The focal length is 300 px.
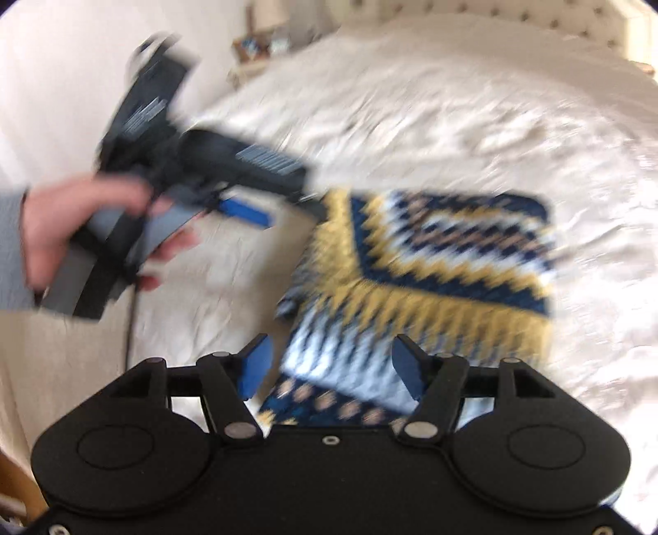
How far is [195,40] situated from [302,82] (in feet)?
3.490

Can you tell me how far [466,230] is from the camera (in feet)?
0.792

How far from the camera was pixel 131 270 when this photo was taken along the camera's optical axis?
0.181 meters

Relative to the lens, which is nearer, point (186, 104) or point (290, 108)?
point (290, 108)

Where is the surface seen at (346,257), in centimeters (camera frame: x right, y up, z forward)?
(1.1, 0.9, 26.5)

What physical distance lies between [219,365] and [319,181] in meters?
0.321

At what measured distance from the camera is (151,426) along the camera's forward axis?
0.166ft

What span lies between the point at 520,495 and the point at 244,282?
282 millimetres

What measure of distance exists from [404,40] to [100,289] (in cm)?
129.1

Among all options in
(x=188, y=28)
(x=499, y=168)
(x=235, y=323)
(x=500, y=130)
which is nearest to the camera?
(x=235, y=323)

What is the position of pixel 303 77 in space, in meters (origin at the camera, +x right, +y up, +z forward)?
(-0.084, 0.540, 0.745)

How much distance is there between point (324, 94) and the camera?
617mm

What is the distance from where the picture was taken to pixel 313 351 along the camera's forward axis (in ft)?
0.745

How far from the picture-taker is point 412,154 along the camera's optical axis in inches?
15.28

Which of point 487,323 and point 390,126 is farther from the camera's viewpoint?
point 390,126

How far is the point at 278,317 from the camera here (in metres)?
0.253

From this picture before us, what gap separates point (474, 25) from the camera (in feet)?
2.913

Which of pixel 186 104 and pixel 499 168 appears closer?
pixel 499 168

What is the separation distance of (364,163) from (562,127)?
39.7 cm

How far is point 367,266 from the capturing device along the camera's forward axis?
0.845 feet

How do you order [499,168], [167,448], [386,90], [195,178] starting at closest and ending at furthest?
[167,448] < [195,178] < [499,168] < [386,90]

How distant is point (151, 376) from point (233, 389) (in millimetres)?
25

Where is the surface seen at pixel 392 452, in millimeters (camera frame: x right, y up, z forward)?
(12, -35, 51)
